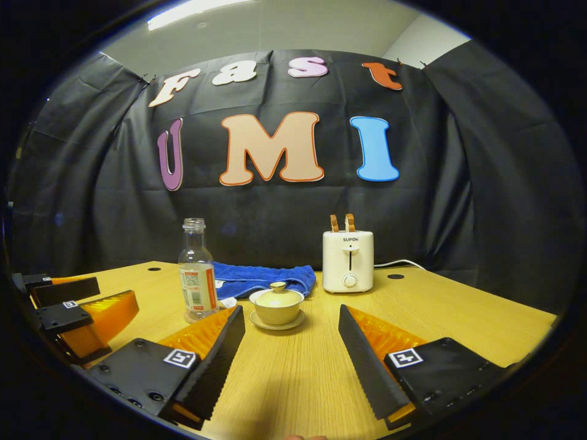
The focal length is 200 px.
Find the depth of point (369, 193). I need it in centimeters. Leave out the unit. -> 64.6
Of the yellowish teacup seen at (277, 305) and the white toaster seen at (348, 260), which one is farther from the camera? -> white toaster
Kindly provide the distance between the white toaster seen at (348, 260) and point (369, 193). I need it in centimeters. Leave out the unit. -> 33.1
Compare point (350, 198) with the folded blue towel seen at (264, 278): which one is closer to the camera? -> folded blue towel seen at (264, 278)
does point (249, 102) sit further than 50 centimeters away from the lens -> yes
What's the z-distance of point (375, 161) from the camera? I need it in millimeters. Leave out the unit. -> 633
